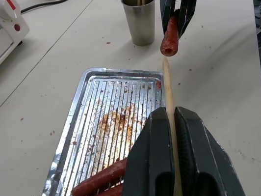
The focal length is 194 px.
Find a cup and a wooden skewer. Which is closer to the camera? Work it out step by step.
Cup: pixel (139, 16), depth ≈ 33.2 cm
Wooden skewer: pixel (168, 93), depth ≈ 12.1 cm
Depths: 12.1 < 33.2
Closer to the camera: wooden skewer
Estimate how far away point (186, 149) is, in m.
0.07
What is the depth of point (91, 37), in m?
0.42
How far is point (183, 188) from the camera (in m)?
0.07
